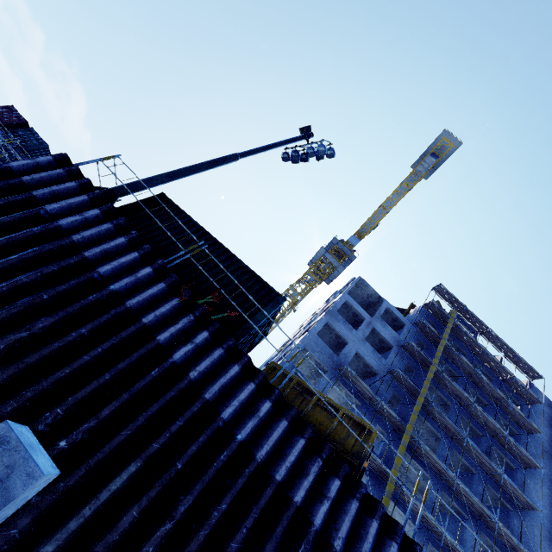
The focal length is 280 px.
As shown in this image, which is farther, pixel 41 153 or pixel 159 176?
pixel 41 153

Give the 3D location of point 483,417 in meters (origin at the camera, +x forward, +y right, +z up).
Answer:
(27.22, 20.46, -13.99)

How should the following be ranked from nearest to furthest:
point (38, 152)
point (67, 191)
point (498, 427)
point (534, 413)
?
point (67, 191) < point (38, 152) < point (498, 427) < point (534, 413)

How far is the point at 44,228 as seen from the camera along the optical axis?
5.95m

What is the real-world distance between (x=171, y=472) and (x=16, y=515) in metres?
1.99

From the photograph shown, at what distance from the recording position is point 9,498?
2.23 meters

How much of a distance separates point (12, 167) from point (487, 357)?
4210cm

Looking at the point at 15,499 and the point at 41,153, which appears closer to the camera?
the point at 15,499

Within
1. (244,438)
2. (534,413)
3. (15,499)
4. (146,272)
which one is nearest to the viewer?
(15,499)

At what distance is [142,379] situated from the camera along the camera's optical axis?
16.9 ft

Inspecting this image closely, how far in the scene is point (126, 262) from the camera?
6.27 metres

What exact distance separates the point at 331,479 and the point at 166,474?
10.4 feet

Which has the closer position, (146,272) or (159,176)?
(146,272)

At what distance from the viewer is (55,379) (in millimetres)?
4676

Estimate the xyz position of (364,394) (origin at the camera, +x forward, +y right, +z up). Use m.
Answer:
(24.22, 7.76, -10.41)

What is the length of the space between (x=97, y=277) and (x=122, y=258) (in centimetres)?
65

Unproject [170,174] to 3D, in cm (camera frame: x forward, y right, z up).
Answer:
(920, -352, 338)

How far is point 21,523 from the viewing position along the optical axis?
3734 millimetres

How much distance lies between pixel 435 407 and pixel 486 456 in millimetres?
5629

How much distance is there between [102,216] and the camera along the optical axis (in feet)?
22.0

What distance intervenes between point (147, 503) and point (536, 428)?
3938cm

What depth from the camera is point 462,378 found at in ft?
100

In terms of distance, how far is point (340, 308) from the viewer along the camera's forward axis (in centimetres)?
3209
